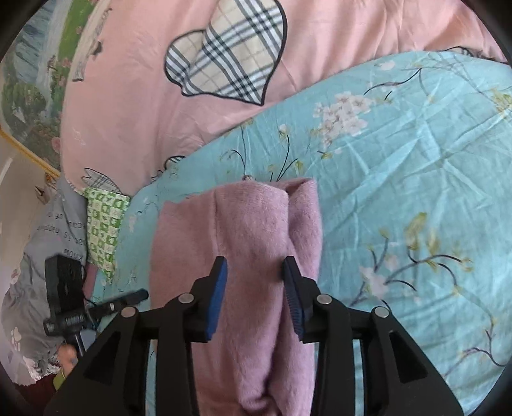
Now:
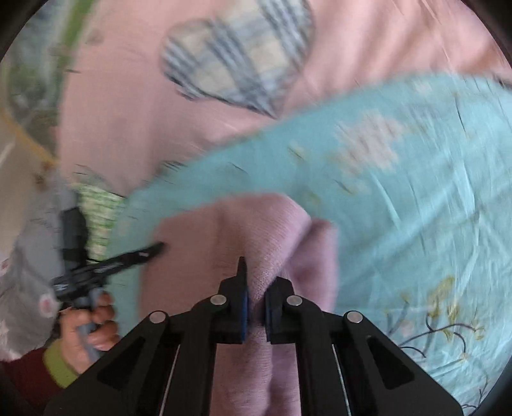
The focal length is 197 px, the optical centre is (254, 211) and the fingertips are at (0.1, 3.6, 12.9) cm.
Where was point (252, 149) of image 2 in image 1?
[243, 133]
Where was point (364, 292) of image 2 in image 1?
[348, 234]
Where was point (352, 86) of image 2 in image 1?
[327, 73]
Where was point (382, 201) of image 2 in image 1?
[355, 160]
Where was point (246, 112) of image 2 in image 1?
[237, 103]
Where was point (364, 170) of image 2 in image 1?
[339, 138]
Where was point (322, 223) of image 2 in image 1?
[307, 184]
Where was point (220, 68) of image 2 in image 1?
[214, 69]
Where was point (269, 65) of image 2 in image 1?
[255, 63]
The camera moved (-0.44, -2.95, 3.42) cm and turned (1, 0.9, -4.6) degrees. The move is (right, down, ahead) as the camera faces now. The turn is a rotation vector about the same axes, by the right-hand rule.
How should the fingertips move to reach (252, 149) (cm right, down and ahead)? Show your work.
Same point in image 1: (243, 133)
Lens distortion: too large to triangulate
Depth ~ 23.6 cm
Right of the camera ~ -0.3 cm
Down from the camera ~ -7.7 cm
Offset = (right, down, depth) - fingertips = (-0.3, -7.7, 23.6) - (0.1, 3.6, 12.9) = (-0.4, -11.3, 10.7) cm
Between the fingers? no
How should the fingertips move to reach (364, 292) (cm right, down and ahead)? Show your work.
Same point in image 1: (348, 234)
Lens distortion: too large to triangulate
Depth ~ 11.4 cm
Right of the camera ~ 7.7 cm
Down from the camera ~ 5.7 cm
Offset = (right, down, depth) - fingertips = (7.7, 5.7, 11.4) - (0.1, 3.6, 12.9) = (7.6, 2.1, -1.5) cm
Between the fingers? no
